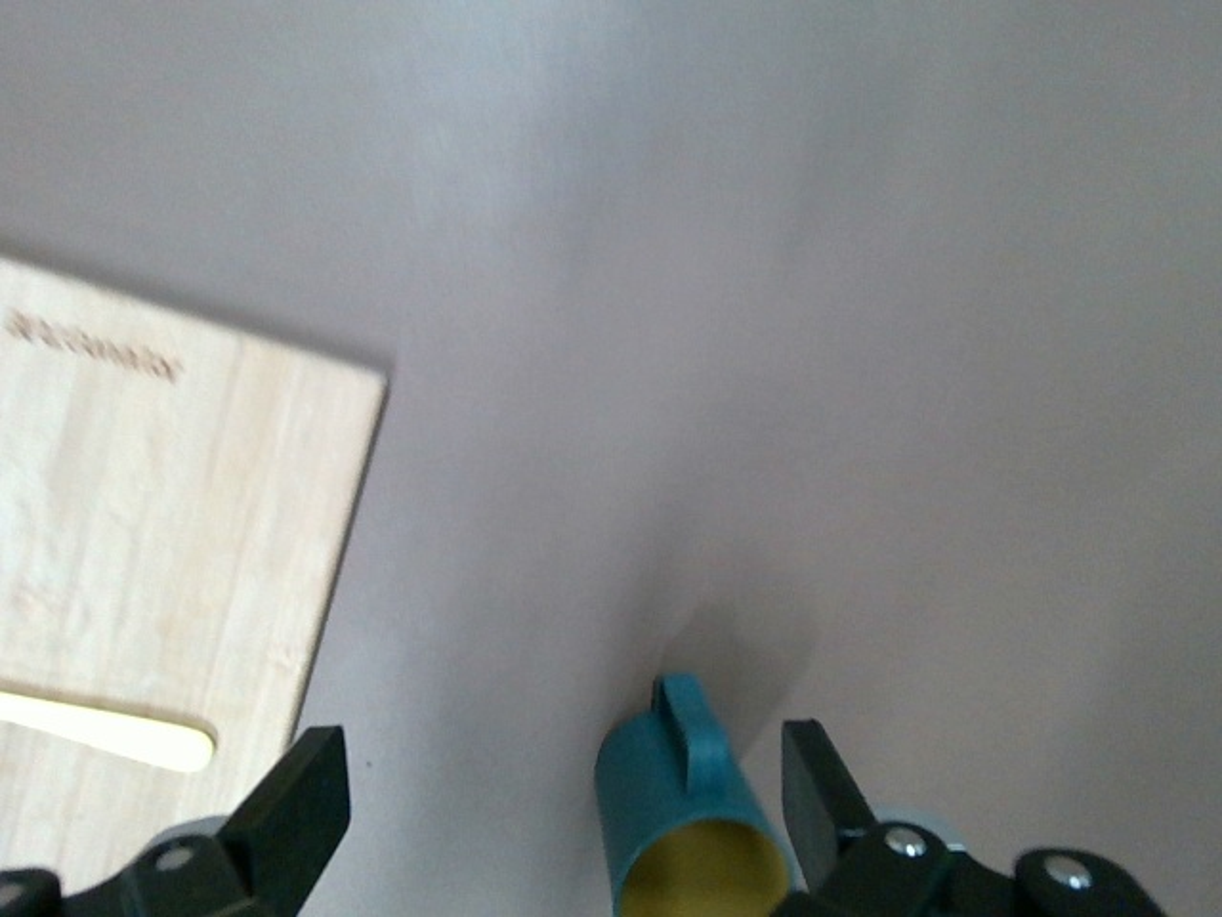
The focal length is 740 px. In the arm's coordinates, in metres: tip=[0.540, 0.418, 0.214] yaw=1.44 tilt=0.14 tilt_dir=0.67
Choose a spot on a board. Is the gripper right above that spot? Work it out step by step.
Board: pixel (184, 453)
Spot straight below the gripper: (547, 493)
Gap right in the image ~ -0.159 m
Gap up in the image ~ 0.030 m
Image right, in the arm's axes = (cos(yaw), sin(yaw)) = (cos(1.44), sin(1.44)) = (0.130, 0.991)
Image up, in the arm's axes = (-sin(yaw), cos(yaw)) = (-0.991, 0.130)
Move = gap right * image right + gap up * image up = -0.159 * (0.130, 0.991) + 0.030 * (-0.991, 0.130) = (-0.050, -0.154) m
New position = tip + move = (0.540, 0.418) + (-0.050, -0.154) = (0.490, 0.264) m
Distance to move = sqrt((-0.050)**2 + (-0.154)**2) = 0.162 m
Lined up (within 0.02 m)? 0.162 >= 0.02, so no
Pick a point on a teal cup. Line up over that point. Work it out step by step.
Teal cup: pixel (669, 801)
Spot straight below the gripper: (547, 493)
Gap right in the image ~ 0.048 m
Gap up in the image ~ -0.118 m
Image right, in the arm's axes = (cos(yaw), sin(yaw)) = (cos(1.44), sin(1.44)) = (0.130, 0.991)
Image up, in the arm's axes = (-sin(yaw), cos(yaw)) = (-0.991, 0.130)
Move = gap right * image right + gap up * image up = 0.048 * (0.130, 0.991) + (-0.118) * (-0.991, 0.130) = (0.123, 0.032) m
New position = tip + move = (0.540, 0.418) + (0.123, 0.032) = (0.663, 0.450) m
Distance to move = sqrt(0.123**2 + 0.032**2) = 0.127 m
Lined up to begin with (within 0.02 m)? 0.127 >= 0.02, so no
